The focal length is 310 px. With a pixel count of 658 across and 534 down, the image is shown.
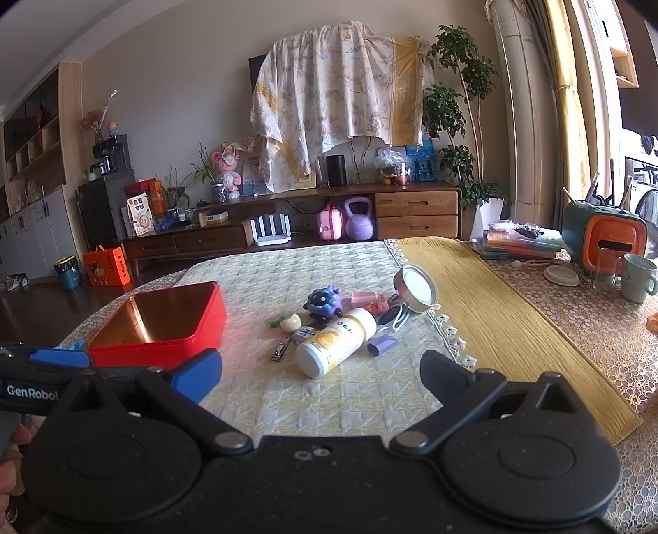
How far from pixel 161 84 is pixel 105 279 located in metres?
1.671

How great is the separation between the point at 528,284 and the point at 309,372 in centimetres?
44.3

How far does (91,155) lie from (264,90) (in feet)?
6.212

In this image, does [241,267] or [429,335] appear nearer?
[429,335]

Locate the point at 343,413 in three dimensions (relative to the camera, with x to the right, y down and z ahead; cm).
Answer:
(2.1, 13.5, 28.9)

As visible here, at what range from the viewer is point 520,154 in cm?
144.3

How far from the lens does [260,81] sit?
167.5cm

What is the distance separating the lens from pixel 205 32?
1.636 meters

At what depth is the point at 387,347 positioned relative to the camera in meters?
0.370

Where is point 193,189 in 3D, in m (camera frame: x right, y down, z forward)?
(-1.021, -0.710, 2.188)

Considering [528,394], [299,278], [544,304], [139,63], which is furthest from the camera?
[139,63]

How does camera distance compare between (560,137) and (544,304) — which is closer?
(544,304)

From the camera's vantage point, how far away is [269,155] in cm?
186.3

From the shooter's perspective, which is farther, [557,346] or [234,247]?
[234,247]

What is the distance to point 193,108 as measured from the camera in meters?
1.917

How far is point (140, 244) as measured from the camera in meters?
2.083

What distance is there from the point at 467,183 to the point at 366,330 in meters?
1.592

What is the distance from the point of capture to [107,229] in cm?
207.0

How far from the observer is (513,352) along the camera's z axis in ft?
1.078

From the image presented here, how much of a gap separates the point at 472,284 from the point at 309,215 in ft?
5.718

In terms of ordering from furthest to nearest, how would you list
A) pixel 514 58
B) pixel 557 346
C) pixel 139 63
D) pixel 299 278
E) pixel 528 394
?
1. pixel 139 63
2. pixel 514 58
3. pixel 299 278
4. pixel 557 346
5. pixel 528 394

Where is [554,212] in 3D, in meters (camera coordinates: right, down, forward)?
(1.402, -0.408, 1.434)

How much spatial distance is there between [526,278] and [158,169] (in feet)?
8.498
